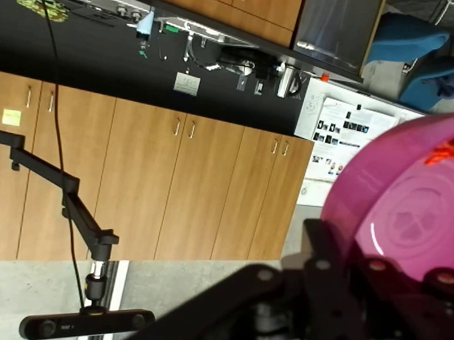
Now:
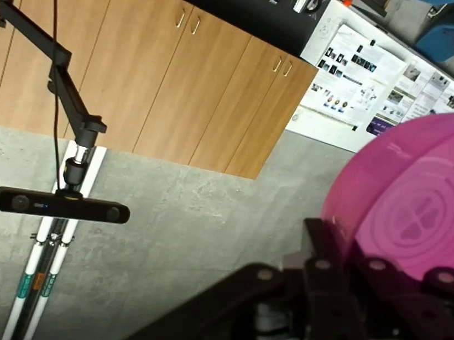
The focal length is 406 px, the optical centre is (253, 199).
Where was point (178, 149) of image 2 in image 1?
[197, 246]
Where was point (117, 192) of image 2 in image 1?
[146, 303]
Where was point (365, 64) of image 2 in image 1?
[357, 127]
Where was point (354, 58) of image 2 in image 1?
[345, 125]
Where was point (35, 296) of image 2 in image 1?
out of view
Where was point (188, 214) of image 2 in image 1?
hidden
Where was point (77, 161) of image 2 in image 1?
[96, 276]
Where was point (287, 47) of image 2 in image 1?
[280, 129]
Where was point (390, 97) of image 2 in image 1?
hidden
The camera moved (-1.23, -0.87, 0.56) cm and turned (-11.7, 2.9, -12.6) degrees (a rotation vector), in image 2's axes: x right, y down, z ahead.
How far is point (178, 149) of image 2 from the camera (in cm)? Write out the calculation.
In image 1: (197, 246)
Lens distortion: small
Corrected for the turn = (197, 246) rotated by (11.7, -2.9, 12.6) degrees = (176, 148)
Parallax in x = 176 − 178 = -2 px, too small to triangulate
Depth ≈ 263.1 cm
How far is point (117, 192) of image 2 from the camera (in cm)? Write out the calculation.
In image 1: (146, 303)
Lens distortion: small
Corrected for the turn = (146, 303) rotated by (11.7, -2.9, 12.6) degrees = (116, 192)
Parallax in x = 116 − 117 = -1 px, too small to triangulate
Depth ≈ 293.8 cm
